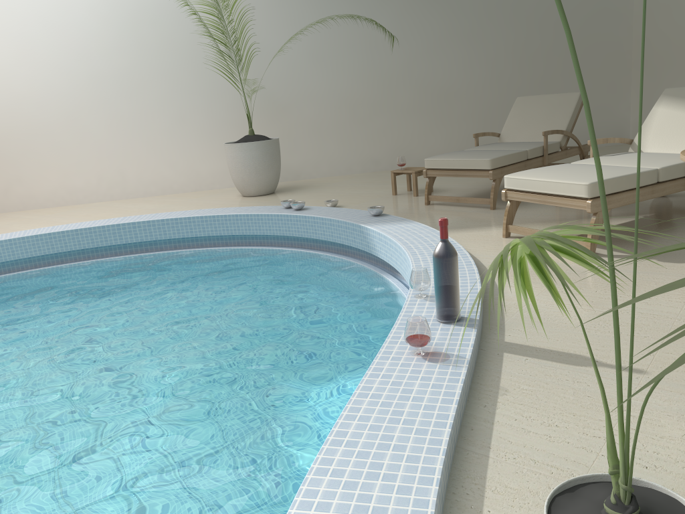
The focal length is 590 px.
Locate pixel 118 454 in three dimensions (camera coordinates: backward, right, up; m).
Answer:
(-2.37, -0.90, -0.79)

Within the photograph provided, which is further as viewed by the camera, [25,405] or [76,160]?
[76,160]

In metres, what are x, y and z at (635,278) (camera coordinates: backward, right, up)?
(-0.82, 0.40, -0.03)

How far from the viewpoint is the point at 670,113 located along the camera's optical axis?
14.4 feet

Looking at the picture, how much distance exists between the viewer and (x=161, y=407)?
2713 mm

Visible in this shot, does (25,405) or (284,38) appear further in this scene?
(284,38)

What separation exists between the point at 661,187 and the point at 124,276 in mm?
4129

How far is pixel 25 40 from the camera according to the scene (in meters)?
7.35

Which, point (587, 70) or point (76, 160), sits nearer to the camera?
point (76, 160)

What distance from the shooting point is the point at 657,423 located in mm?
1769

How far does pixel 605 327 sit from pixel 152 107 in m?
6.73

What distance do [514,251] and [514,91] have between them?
7835 millimetres

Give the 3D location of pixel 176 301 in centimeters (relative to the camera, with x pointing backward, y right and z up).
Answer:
(-423, -118, -32)

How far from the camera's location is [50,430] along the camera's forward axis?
2.61m

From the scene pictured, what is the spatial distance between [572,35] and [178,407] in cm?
768

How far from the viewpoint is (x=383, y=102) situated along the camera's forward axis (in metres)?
8.06

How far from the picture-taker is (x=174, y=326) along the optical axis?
3.73 meters

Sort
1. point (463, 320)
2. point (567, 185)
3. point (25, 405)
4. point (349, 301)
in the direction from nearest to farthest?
point (463, 320)
point (25, 405)
point (567, 185)
point (349, 301)

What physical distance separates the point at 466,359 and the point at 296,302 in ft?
6.49

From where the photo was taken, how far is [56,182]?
7804 millimetres

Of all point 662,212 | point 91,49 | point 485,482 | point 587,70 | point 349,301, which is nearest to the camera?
point 485,482

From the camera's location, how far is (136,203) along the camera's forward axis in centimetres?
745

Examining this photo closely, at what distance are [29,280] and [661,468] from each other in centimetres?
514
